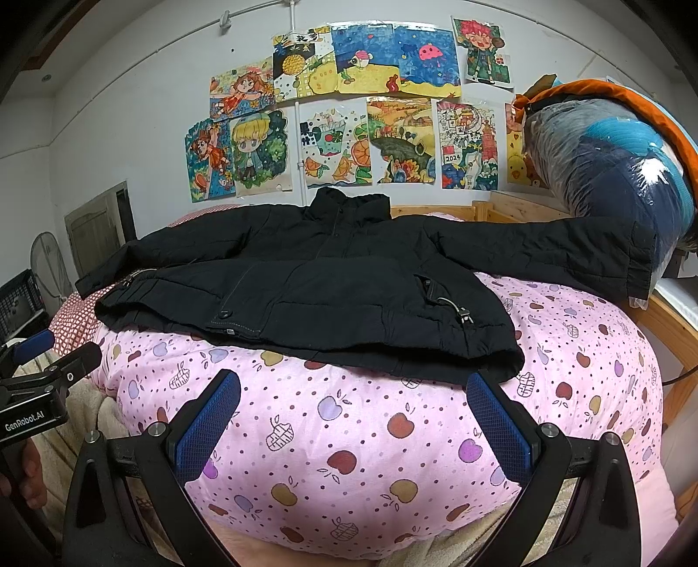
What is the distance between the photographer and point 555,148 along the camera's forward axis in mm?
394

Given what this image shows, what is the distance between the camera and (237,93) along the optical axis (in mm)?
826

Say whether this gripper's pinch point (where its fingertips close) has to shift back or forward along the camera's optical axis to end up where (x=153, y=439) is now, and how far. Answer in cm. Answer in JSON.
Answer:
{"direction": "back", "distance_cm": 7.4}

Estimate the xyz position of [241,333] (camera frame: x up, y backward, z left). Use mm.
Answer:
(-32, -204, 91)

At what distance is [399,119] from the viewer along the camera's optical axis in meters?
0.879

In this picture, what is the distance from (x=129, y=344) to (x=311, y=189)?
0.946 meters

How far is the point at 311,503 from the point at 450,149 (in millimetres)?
1148

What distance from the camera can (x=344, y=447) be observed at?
6.43 inches

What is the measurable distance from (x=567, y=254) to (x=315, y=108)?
39.17 inches

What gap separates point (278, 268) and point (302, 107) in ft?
3.078

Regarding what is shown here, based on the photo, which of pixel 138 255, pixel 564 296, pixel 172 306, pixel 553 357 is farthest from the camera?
pixel 138 255

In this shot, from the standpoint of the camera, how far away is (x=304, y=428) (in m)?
0.170

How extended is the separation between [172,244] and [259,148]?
0.704m

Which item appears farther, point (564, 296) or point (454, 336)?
point (564, 296)

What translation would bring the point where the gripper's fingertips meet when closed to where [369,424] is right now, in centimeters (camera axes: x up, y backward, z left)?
(-5.4, -4.4, -1.1)

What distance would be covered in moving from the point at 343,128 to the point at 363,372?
3.293 feet

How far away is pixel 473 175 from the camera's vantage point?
0.960 meters

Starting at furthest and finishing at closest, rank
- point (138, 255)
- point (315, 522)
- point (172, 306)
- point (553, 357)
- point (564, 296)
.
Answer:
point (138, 255), point (564, 296), point (172, 306), point (553, 357), point (315, 522)

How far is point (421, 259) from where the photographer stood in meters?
0.472

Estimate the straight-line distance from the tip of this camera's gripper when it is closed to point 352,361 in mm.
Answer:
66

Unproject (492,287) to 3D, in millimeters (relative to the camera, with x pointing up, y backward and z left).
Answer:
(10, -342, -197)

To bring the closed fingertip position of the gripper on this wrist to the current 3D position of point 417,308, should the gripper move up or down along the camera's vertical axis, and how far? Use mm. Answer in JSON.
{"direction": "up", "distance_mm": 25}

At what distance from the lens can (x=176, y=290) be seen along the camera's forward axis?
0.229 m

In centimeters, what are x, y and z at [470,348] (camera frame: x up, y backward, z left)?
(-3.9, -17.9, -8.5)

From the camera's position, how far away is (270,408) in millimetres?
175

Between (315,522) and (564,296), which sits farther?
(564,296)
